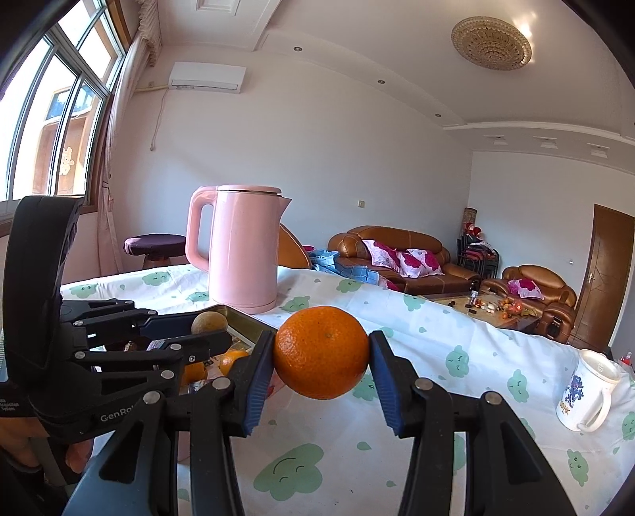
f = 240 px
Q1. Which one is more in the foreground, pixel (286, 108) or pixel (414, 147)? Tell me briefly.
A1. Pixel (286, 108), by the look of it.

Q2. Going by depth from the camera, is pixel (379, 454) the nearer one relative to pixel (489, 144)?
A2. Yes

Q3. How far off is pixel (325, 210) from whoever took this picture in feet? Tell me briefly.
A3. Estimated at 9.1 ft.

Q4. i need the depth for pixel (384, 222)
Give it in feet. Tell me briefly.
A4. 10.4 ft or so.

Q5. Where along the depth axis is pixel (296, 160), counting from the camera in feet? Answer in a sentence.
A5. I'd estimate 8.1 ft.

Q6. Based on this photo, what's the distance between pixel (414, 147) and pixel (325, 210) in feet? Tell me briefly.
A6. Around 5.9 ft.

